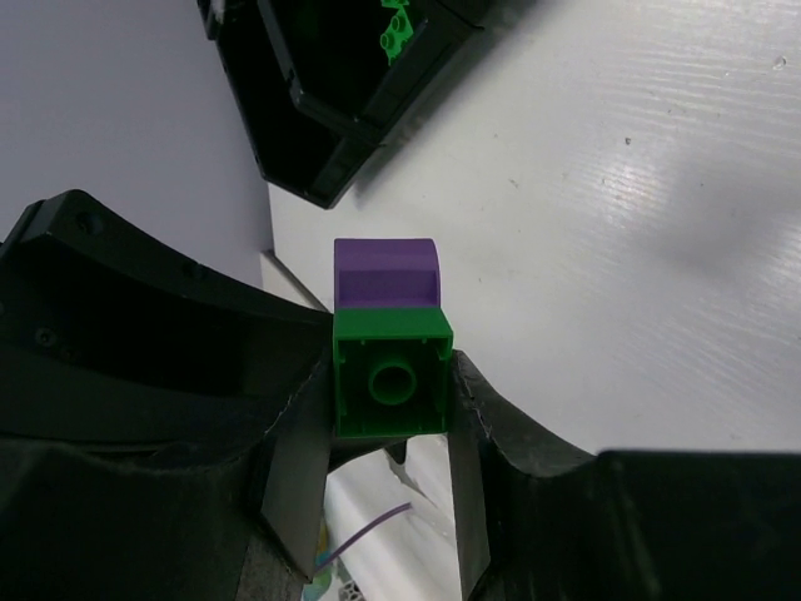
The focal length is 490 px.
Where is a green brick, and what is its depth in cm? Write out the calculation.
Location: (393, 353)
Edge pixels: (392, 308), (392, 435)
Size in pixels = 435 - 308 = 127 px
Real size ~ 3.5 cm
Depth = focal length * real size / size in pixels = 490 * 3.5 / 127 = 13.5 cm
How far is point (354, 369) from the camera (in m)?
0.134
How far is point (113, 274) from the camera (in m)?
0.141
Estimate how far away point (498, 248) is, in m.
0.321
